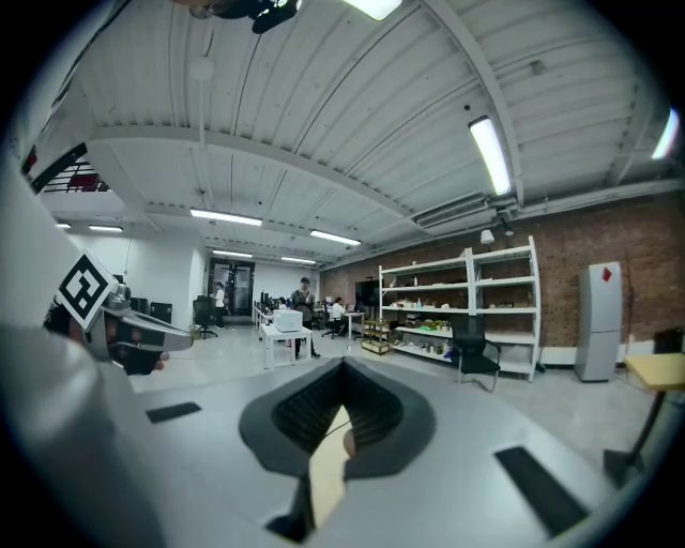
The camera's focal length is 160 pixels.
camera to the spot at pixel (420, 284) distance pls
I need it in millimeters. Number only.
3439
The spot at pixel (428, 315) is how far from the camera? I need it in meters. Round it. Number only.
3.13
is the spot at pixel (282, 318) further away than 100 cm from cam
Yes.
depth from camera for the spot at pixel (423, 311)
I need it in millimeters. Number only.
3230
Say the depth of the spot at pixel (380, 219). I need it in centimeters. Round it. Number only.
329
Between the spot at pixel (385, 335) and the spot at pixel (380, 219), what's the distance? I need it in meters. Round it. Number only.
2.52
